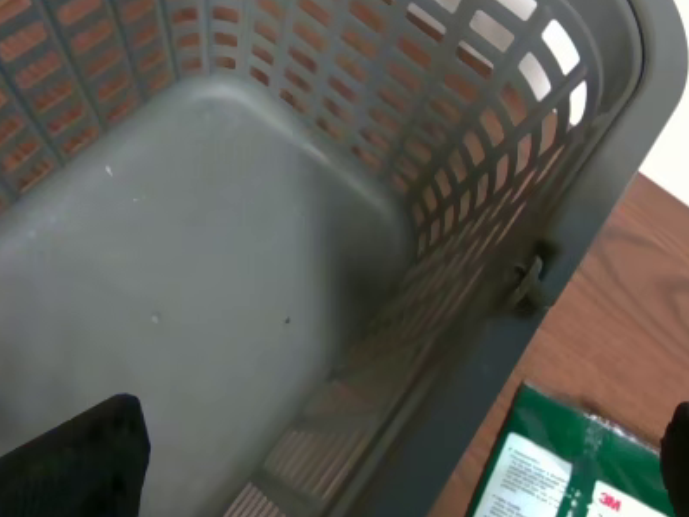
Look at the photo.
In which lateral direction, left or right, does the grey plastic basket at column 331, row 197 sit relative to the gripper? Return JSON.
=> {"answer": "left"}
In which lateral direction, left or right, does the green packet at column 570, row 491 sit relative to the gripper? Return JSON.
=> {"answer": "right"}
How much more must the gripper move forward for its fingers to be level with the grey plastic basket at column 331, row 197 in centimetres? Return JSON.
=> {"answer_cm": 34.0}
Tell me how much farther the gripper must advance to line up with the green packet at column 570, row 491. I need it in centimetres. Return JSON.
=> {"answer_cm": 20.8}
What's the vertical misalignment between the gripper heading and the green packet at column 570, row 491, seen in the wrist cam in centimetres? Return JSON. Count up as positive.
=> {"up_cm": -27.0}
